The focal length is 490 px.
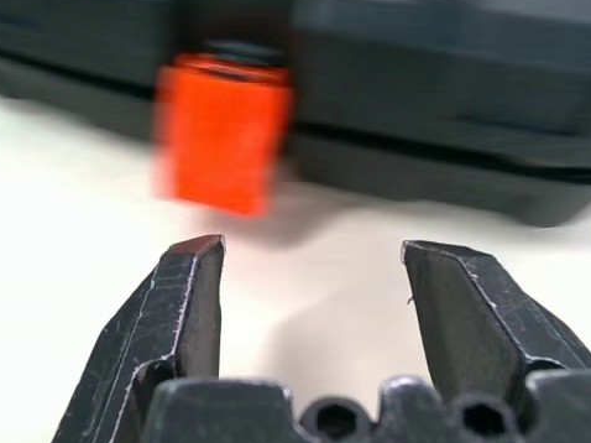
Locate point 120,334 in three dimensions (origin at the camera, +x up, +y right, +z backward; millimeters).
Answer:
(-16, -24, -67)

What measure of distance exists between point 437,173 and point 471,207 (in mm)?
21

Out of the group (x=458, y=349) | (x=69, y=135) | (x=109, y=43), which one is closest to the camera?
(x=458, y=349)

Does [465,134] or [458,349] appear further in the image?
[465,134]

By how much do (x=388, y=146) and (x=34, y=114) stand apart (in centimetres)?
12.6

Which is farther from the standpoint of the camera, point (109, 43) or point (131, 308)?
point (109, 43)

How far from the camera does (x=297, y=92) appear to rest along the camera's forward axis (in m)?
0.124

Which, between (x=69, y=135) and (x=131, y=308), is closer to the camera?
(x=131, y=308)

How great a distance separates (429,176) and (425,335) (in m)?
0.054

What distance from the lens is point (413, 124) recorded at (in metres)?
0.124

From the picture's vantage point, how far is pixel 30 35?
135 mm

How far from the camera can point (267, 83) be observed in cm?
11.9

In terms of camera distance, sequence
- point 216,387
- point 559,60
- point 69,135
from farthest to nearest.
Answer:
1. point 69,135
2. point 559,60
3. point 216,387

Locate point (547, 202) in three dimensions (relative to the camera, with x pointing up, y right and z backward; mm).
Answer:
(5, 71, -140)

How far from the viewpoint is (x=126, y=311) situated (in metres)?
0.070

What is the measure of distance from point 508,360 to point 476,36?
0.239 ft

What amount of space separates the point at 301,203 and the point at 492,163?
57mm

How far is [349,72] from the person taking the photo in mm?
116

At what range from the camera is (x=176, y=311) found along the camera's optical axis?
6.9 cm

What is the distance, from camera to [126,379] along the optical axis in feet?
0.197

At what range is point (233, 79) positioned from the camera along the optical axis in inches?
4.66

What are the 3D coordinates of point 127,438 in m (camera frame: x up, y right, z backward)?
(-0.026, -0.020, -0.057)
